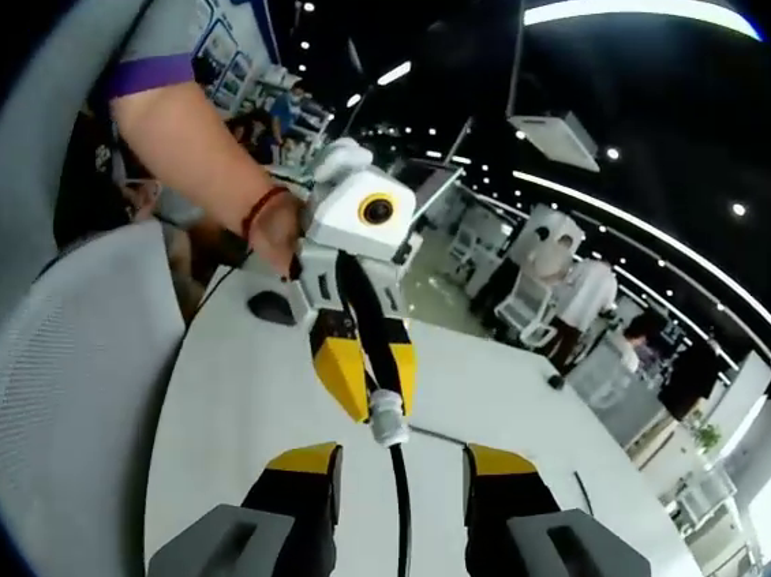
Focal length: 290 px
The width across the gland at pixel (388, 420) works out to 17 mm.
